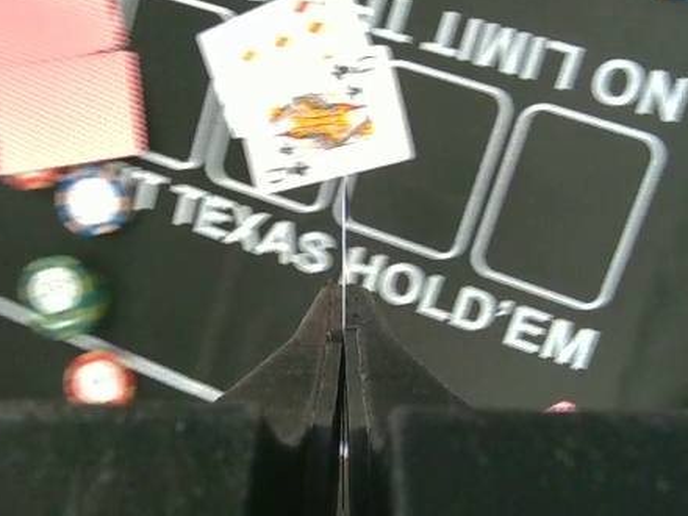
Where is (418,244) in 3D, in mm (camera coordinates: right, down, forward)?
(40, -7, 333)

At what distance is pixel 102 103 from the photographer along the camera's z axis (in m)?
0.36

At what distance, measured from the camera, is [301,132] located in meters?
0.34

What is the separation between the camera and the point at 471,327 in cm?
33.4

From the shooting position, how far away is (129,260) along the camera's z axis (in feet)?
1.23

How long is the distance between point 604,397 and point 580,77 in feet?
0.55

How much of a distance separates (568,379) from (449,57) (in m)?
0.18

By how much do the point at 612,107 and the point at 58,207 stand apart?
324 mm

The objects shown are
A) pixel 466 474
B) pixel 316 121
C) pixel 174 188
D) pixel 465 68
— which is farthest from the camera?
pixel 174 188

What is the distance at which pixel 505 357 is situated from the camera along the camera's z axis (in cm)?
33.2

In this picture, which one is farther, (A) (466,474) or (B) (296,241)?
(B) (296,241)

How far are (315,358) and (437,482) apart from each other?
6.8cm

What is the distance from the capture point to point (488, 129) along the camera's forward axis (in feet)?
1.03

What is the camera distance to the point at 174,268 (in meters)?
0.37

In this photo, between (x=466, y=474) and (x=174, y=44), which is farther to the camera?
(x=174, y=44)

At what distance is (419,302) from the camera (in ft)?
1.11

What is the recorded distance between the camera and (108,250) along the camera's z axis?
0.38 metres

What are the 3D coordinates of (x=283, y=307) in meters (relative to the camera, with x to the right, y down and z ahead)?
(-0.035, 0.028, 0.356)

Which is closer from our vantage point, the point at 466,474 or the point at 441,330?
the point at 466,474

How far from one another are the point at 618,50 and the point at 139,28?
263 mm

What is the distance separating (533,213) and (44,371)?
1.046 feet

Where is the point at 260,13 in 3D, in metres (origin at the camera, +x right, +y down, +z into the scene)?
(-0.046, -0.136, 0.333)

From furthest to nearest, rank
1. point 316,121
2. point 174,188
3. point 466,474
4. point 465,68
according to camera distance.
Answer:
point 174,188 → point 316,121 → point 465,68 → point 466,474
